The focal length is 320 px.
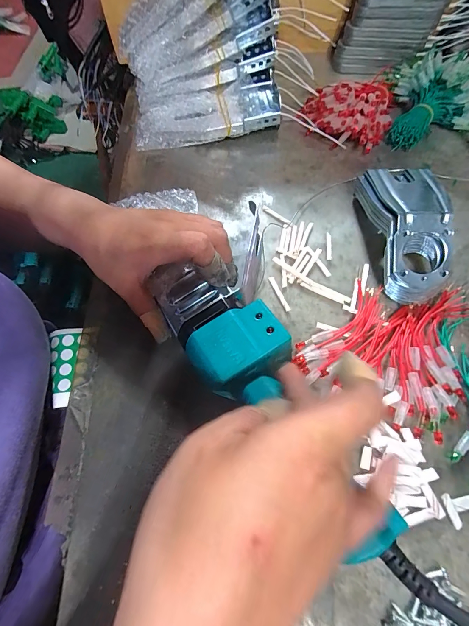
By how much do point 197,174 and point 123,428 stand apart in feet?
0.970

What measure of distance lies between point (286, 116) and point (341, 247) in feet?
0.694

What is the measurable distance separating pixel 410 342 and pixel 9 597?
0.361 metres

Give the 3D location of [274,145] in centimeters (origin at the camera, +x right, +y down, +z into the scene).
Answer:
(5.2, -22.1, 40.8)

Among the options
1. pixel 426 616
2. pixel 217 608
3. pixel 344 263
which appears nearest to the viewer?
pixel 217 608

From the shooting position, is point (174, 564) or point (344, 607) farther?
point (344, 607)

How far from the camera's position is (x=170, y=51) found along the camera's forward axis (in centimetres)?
37.0

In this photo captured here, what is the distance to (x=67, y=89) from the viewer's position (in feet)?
5.700

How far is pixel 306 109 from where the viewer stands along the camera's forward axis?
0.404 meters

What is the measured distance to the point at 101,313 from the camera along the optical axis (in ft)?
0.969

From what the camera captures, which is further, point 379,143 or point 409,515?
point 379,143

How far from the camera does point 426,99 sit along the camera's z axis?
38.8 cm

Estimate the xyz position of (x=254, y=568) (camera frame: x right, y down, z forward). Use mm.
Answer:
(6, 81, 107)

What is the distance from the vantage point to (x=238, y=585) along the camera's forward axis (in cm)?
10.4

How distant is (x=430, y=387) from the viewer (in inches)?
10.26

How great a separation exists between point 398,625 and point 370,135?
44.3 centimetres

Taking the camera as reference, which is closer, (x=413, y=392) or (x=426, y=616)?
(x=426, y=616)

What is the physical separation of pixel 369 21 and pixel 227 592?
0.595m

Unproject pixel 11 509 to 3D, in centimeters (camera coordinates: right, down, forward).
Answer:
(-13.1, 11.3, 18.7)

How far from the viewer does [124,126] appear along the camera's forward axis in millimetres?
421

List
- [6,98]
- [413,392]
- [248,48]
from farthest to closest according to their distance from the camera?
[6,98]
[248,48]
[413,392]

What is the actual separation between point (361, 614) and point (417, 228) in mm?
279

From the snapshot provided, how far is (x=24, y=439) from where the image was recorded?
0.201 m
